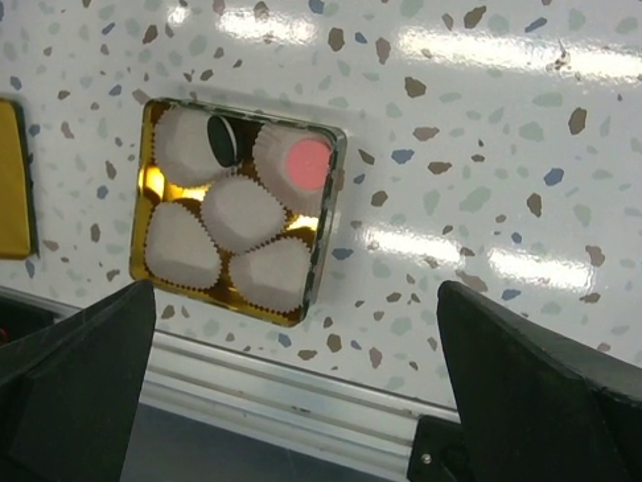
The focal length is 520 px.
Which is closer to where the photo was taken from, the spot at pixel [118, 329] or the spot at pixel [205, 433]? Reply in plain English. That's the spot at pixel [118, 329].
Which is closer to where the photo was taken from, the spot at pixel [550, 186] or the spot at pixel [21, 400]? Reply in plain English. That's the spot at pixel [21, 400].
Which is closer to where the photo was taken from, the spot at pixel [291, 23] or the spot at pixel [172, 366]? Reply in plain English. That's the spot at pixel [291, 23].
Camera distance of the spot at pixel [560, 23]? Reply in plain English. The camera is 394 mm from the spot at pixel [560, 23].
